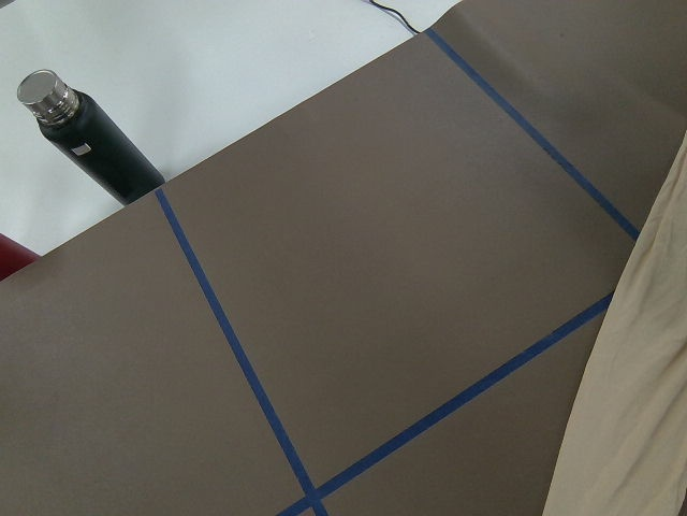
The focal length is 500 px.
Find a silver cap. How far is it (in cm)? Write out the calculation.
Position in the image: (44, 94)
Edges: (27, 76), (69, 118)
Size in the image = √((69 − 27)² + (118 − 76)²) = 59 px
Real size ≈ 6.4 cm
Distance from the camera = focal length × real size ÷ size in the image = 500 × 6.4 ÷ 59 = 54.2 cm
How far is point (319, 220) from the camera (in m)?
0.565
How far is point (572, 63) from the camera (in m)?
0.592
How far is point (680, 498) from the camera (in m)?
0.406
